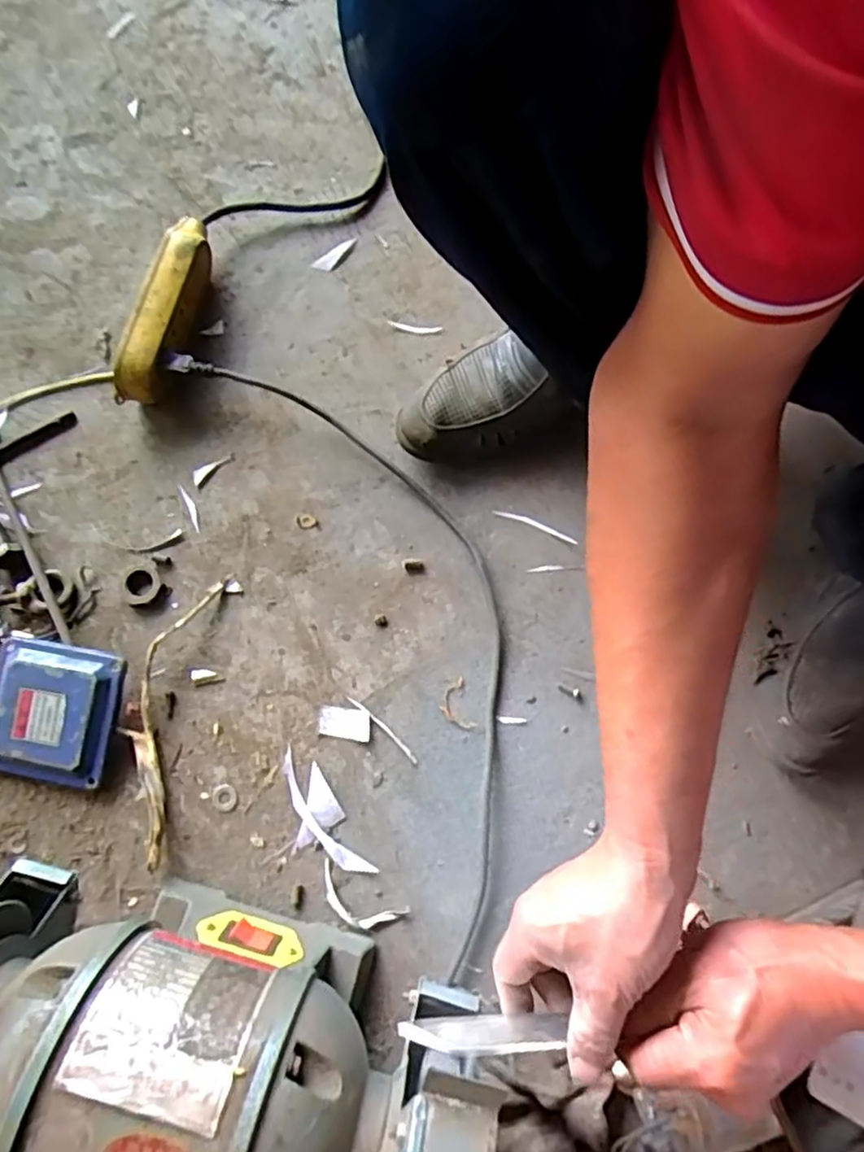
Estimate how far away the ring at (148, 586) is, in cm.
58.5
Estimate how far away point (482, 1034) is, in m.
0.38
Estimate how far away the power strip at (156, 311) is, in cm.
63.9
